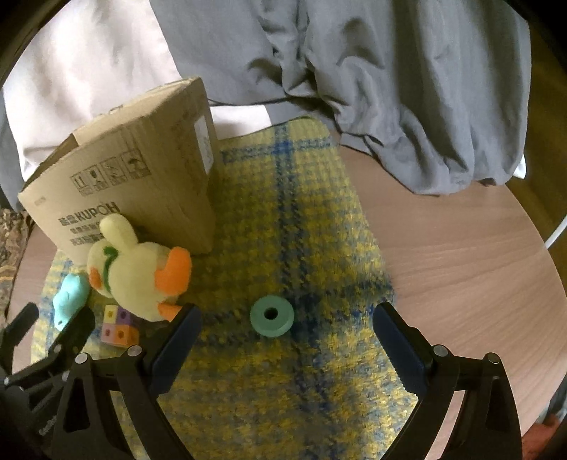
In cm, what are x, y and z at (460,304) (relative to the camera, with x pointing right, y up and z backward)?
(18.3, -6.4, -17.0)

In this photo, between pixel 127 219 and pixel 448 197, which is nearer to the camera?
pixel 127 219

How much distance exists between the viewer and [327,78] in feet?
0.82

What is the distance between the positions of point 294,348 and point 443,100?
33.2 cm

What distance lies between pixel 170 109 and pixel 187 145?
3.9 centimetres

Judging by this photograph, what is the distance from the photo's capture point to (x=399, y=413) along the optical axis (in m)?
0.12

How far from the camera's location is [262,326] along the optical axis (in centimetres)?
15.8

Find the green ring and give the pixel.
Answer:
[271,315]

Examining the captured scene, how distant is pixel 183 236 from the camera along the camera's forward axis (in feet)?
0.60

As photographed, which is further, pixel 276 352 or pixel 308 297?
pixel 308 297

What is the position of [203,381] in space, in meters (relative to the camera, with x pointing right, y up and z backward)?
(-0.067, -0.111, -0.142)

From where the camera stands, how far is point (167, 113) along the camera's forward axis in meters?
0.11

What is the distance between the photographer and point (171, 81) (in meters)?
0.30

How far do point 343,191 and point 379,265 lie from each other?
10.8 centimetres

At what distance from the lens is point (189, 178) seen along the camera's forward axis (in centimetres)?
16.0

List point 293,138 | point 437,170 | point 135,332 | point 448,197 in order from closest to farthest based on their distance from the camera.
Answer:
point 135,332, point 437,170, point 448,197, point 293,138

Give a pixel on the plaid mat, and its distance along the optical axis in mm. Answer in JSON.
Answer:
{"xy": [301, 219], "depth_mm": 237}

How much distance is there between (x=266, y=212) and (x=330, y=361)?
0.17 meters

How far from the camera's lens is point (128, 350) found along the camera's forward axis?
6.1cm
